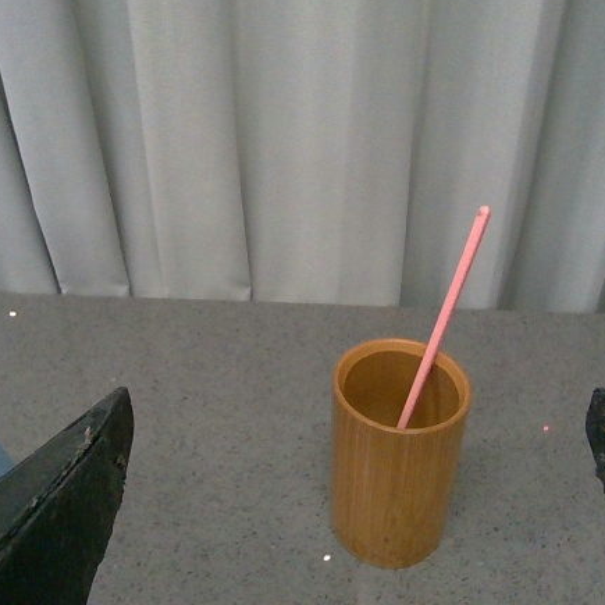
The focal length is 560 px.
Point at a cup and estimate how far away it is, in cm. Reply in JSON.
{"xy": [391, 473], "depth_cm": 31.3}
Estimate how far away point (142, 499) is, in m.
0.41
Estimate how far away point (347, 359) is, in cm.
34.6
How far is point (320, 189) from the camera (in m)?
0.56
